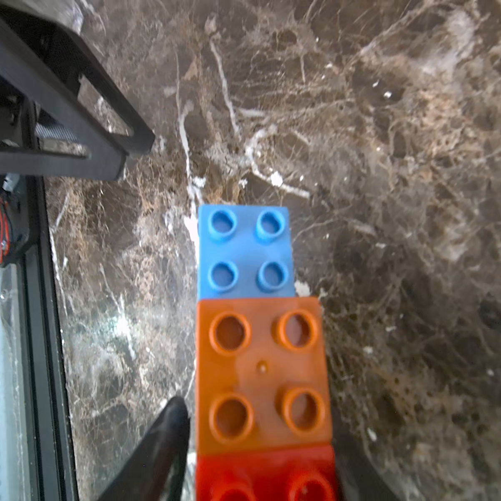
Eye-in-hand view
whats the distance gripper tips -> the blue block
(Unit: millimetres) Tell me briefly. approx 55 mm
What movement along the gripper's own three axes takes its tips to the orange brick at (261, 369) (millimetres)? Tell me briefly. Looks like 3 mm right, 35 mm up and 16 mm back.
